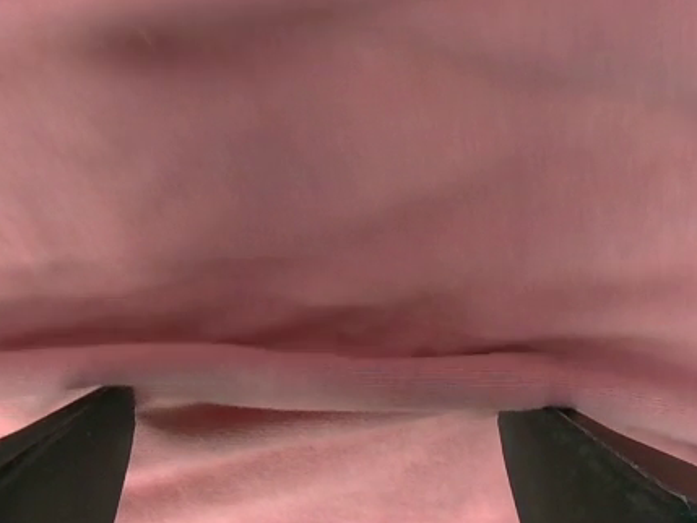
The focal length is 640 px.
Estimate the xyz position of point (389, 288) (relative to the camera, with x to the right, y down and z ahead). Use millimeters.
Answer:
(8, 6, 134)

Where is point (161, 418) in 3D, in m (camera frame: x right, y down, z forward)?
(-0.045, 0.038, 0.149)

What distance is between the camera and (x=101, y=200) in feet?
0.399

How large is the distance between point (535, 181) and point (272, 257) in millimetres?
53

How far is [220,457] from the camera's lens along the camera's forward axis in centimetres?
15.7

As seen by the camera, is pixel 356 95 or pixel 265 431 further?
pixel 265 431

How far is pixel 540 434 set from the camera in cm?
12.2

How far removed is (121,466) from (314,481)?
5.2 centimetres

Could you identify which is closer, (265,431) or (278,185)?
(278,185)

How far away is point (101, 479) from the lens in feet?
0.402

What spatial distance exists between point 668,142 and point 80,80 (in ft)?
0.341

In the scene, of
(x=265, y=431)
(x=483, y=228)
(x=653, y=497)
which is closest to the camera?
(x=653, y=497)

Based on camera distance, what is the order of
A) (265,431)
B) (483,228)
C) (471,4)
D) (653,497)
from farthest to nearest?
(265,431) > (483,228) > (471,4) > (653,497)

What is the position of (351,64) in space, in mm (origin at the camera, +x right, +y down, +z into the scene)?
(0, -33, 110)

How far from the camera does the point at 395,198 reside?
124mm

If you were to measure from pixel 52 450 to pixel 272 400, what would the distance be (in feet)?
0.169

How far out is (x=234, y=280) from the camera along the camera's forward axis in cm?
13.2

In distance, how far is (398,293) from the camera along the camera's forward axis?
135mm

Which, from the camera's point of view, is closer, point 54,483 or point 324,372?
point 54,483

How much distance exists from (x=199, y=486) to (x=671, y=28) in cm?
14.5

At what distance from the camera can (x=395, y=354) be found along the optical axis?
0.141 meters

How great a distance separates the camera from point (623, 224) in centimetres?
12.7

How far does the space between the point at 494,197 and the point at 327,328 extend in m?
0.044
